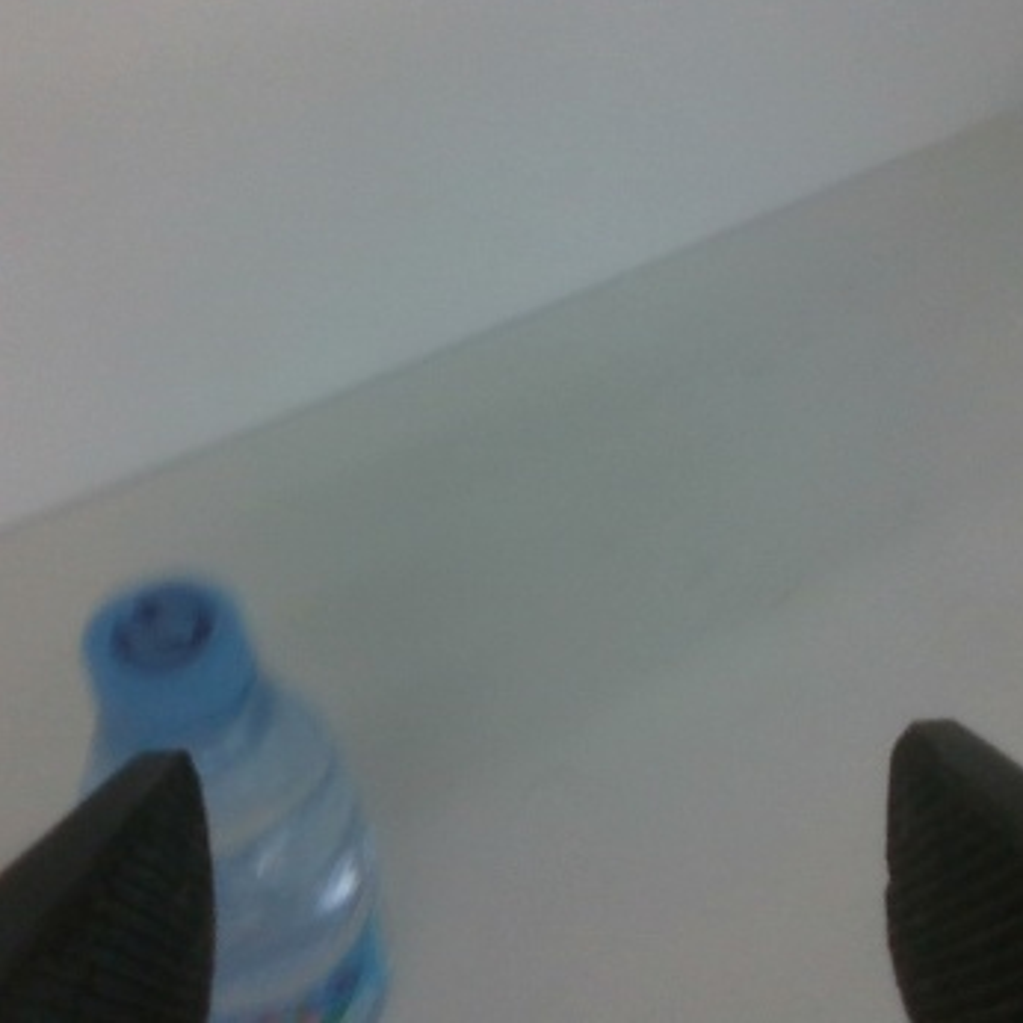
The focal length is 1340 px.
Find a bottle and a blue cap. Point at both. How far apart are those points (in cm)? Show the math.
Bottle: at (193, 699), depth ≈ 26.1 cm
Blue cap: at (167, 637), depth ≈ 26.7 cm
Difference across the image ≈ 1.3 cm
Depth difference = 26.7 − 26.1 = 0.6 cm
Straight-line distance = √(difference across the image² + depth difference²) = √(1.3² + 0.6²) = 1.4 cm
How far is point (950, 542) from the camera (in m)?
0.506
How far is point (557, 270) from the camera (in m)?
0.590
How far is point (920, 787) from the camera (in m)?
0.109
